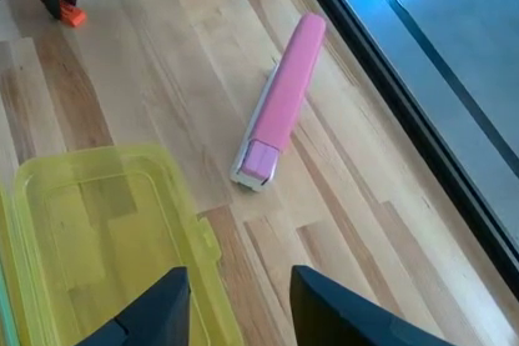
The pink stapler is at a depth of 364 mm.
The estimate for the length of the pink stapler is 185 mm.
The estimated width of the pink stapler is 37 mm.
